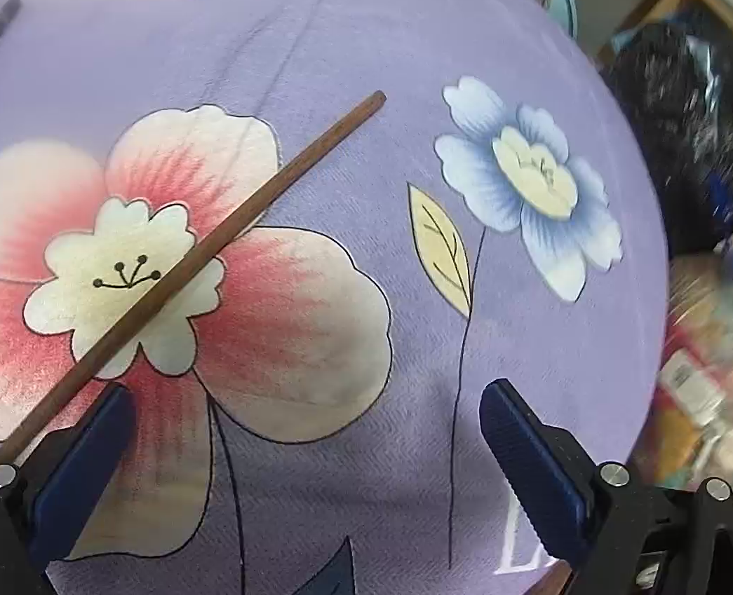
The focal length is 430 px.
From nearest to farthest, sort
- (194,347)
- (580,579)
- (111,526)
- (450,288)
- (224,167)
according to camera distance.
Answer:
1. (580,579)
2. (111,526)
3. (194,347)
4. (224,167)
5. (450,288)

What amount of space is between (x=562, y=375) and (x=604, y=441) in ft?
0.14

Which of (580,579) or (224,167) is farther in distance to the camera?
(224,167)

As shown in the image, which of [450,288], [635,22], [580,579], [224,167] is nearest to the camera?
[580,579]

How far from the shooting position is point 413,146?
0.642 feet

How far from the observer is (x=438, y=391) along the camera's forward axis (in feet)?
0.49

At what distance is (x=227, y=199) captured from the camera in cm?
14.6

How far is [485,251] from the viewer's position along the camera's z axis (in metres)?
0.19

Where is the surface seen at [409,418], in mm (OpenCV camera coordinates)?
(15, 41, 143)

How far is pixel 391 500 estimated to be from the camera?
129mm

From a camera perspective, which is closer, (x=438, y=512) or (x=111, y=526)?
(x=111, y=526)

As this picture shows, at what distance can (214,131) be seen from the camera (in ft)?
0.51

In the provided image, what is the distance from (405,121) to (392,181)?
0.04 meters

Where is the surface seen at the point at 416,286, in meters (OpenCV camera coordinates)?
(0.019, -0.004, 0.164)

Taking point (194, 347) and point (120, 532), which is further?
point (194, 347)

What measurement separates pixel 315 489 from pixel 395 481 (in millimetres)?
27

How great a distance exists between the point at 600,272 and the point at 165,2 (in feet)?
0.93

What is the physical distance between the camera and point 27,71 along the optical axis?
0.420 ft

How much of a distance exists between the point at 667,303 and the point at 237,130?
285 mm

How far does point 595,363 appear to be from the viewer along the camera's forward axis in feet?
0.63

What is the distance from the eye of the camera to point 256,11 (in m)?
0.20

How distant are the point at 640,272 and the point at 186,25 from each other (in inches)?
11.92

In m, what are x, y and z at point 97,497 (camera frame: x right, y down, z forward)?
(-0.060, 0.049, 0.078)
